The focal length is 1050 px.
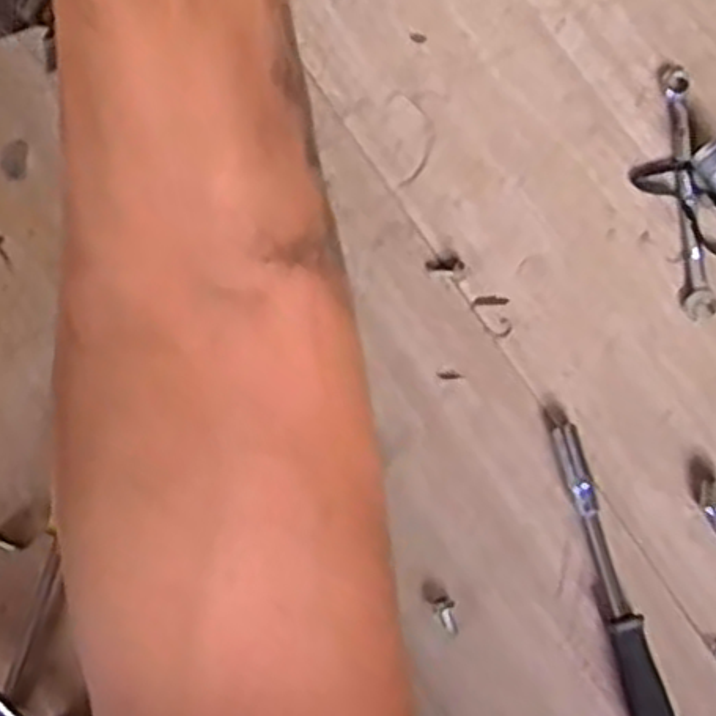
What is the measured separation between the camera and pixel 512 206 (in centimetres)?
62.6

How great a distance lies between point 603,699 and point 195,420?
401 mm

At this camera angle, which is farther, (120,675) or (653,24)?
(653,24)

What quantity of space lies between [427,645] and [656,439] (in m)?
0.173

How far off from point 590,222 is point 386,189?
123mm

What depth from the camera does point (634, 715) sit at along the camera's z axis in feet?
1.782

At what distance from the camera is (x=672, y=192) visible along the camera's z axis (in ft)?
2.031

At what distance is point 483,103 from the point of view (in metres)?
0.644

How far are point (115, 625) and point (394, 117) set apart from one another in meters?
0.466

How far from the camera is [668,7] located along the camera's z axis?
0.656 m

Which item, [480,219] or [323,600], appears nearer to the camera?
[323,600]

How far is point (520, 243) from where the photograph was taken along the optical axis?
619 mm

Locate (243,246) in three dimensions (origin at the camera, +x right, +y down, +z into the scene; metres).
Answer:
(-0.024, -0.023, 0.221)

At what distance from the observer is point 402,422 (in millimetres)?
596

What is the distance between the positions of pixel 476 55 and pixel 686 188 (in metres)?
0.152

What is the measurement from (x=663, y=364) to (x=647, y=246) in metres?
0.072

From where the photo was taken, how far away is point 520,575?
57.3cm

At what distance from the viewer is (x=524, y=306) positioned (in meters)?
0.610

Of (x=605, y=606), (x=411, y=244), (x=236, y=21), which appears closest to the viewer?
(x=236, y=21)

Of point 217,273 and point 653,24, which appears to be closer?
point 217,273

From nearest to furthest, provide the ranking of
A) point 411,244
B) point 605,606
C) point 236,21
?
point 236,21 < point 605,606 < point 411,244

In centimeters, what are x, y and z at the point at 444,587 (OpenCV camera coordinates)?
(4.8, 12.7, 57.5)

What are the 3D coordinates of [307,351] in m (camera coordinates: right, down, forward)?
(-0.011, -0.001, 0.231)
